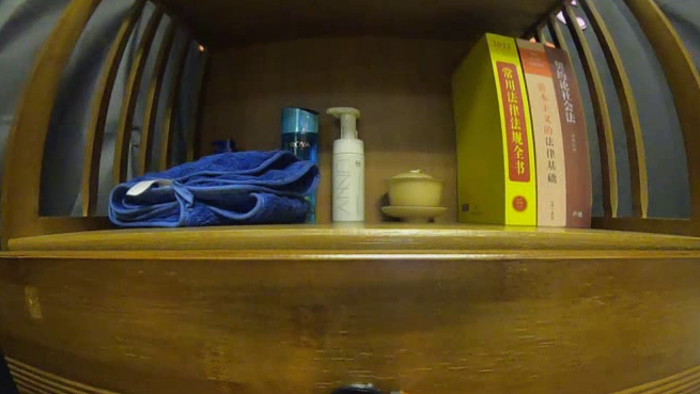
Estimate depth: point (471, 138).
(a) 827 millimeters
(b) 460 millimeters
Answer:
b
Estimate depth: point (577, 178).
(a) 350 millimeters
(b) 521 millimeters
Answer:
a
Estimate depth: point (407, 147).
(a) 333 millimeters
(b) 206 millimeters
(c) 127 millimeters
(d) 539 millimeters
Answer:
d
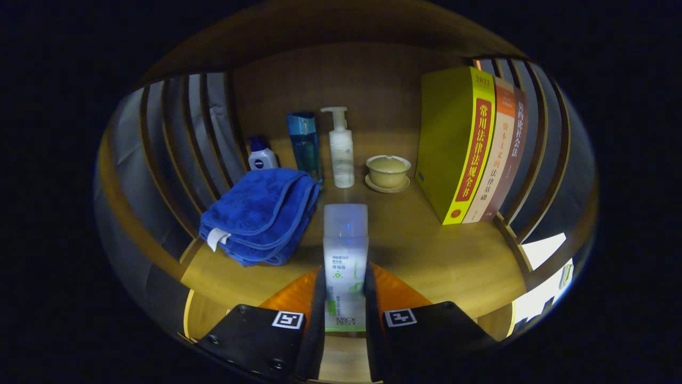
Estimate depth: point (465, 137).
(a) 352 millimeters
(b) 162 millimeters
(c) 110 millimeters
(d) 239 millimeters
Answer:
b
Estimate depth: point (415, 142).
(a) 319 millimeters
(b) 661 millimeters
Answer:
a
Estimate depth: point (406, 138).
(a) 767 millimeters
(b) 493 millimeters
(c) 316 millimeters
(d) 203 millimeters
Answer:
c
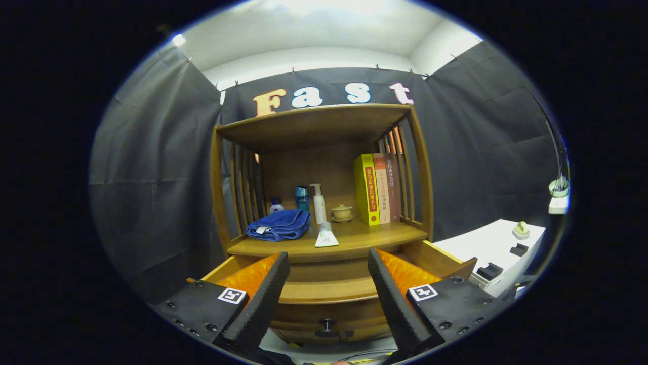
Estimate depth: point (269, 72).
(a) 3321 millimeters
(b) 1098 millimeters
(c) 631 millimeters
(d) 1910 millimeters
Answer:
b
Estimate depth: point (406, 76).
(a) 1741 millimeters
(b) 1128 millimeters
Answer:
b
Estimate depth: point (281, 162).
(a) 300 millimeters
(b) 474 millimeters
(c) 749 millimeters
Answer:
c
